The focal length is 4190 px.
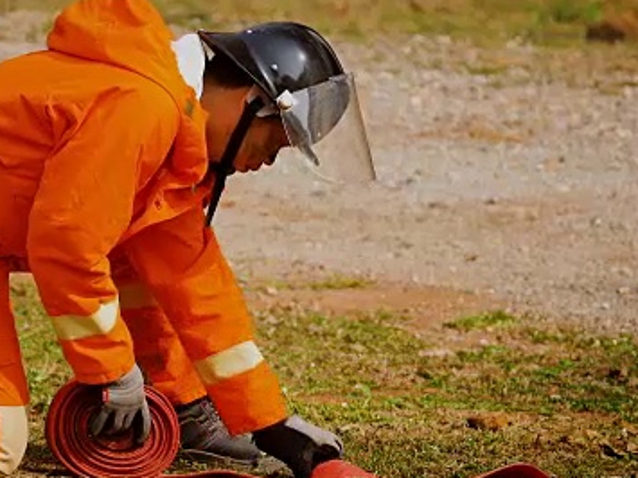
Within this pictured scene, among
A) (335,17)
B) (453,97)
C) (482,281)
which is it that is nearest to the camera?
(482,281)

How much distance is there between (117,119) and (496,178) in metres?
12.2

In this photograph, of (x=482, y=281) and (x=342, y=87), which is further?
(x=482, y=281)

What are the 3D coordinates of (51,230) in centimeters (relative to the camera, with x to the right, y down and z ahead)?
(-64, -2, 1004)

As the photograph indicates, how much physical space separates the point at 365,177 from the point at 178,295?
0.61 meters

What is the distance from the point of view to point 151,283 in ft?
35.8

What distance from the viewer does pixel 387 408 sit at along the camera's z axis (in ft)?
44.0

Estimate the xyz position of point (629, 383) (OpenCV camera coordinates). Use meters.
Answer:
(1.07, 0.50, 14.43)

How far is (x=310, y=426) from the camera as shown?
1115 cm

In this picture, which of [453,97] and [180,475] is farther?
[453,97]

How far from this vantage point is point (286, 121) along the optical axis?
10546 mm

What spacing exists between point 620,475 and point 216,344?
144cm

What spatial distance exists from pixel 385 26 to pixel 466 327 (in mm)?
15070

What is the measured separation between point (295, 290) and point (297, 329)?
5.32ft

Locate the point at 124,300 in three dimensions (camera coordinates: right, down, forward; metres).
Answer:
(-0.53, 0.17, 11.43)

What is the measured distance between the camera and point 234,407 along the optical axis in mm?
10921

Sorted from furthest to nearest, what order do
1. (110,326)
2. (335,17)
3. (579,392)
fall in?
(335,17) → (579,392) → (110,326)

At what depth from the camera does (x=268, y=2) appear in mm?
32617

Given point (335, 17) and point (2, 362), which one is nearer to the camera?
point (2, 362)

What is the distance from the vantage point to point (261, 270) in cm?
1806

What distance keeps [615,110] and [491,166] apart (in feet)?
10.6

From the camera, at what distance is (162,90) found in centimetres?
1024

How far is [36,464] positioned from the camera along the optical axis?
11.3 m
